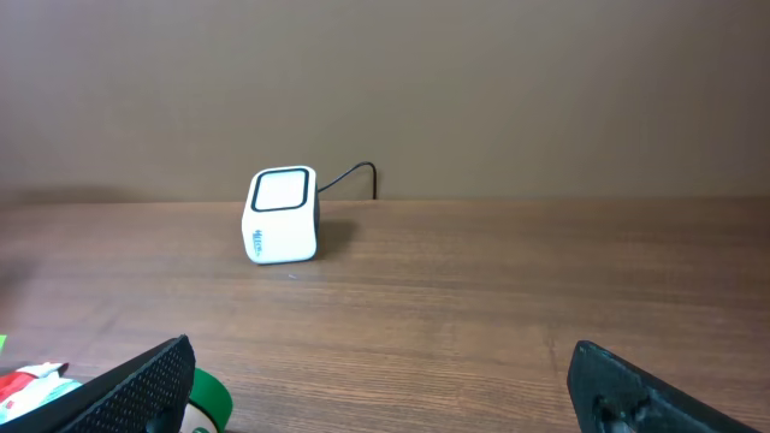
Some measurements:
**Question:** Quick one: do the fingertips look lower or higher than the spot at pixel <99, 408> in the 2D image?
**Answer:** The fingertips are higher in the 2D image.

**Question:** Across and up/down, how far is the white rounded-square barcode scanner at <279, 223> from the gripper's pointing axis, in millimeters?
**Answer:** Move the gripper 126 millimeters left and 135 millimeters down.

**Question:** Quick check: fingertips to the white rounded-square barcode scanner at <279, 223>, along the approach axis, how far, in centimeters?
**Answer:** 35.6 centimeters in the pointing direction.

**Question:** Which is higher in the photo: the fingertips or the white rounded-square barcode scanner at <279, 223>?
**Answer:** The white rounded-square barcode scanner at <279, 223> is higher in the photo.

